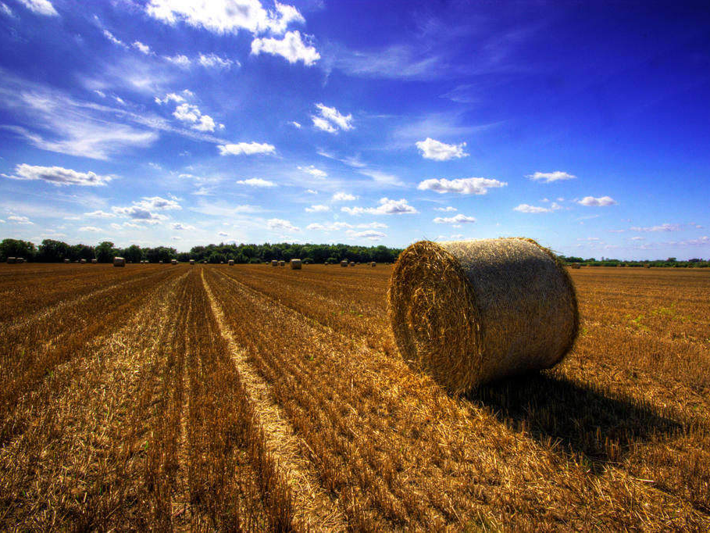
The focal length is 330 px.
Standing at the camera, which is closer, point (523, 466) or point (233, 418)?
point (523, 466)

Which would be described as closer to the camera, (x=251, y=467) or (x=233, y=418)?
(x=251, y=467)

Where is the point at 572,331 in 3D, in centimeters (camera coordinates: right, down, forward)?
(355, 107, 531)

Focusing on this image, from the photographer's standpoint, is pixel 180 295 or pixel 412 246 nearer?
pixel 412 246

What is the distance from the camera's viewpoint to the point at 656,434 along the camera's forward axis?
3.59 metres

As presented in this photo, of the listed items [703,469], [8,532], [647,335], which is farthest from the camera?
[647,335]

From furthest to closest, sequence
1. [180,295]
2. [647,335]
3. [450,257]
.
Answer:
[180,295] → [647,335] → [450,257]

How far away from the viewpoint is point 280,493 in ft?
8.97

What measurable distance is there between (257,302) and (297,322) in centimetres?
451

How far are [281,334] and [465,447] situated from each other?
5545 millimetres

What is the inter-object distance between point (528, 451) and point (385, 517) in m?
1.76

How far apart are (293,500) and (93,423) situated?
2941mm

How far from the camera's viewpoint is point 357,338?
25.6ft

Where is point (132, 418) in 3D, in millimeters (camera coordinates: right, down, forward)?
(-2795, 1919, 4160)

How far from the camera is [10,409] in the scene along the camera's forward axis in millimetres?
4193

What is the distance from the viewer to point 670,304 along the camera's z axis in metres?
13.1

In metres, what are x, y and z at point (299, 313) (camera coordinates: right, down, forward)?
(-1.83, 1.56, 10.90)

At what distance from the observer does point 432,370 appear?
5552 millimetres

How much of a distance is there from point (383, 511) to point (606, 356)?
587cm

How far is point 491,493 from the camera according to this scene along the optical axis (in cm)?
282

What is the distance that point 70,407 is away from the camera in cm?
437

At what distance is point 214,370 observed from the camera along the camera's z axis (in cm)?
570

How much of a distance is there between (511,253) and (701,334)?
6.63 m
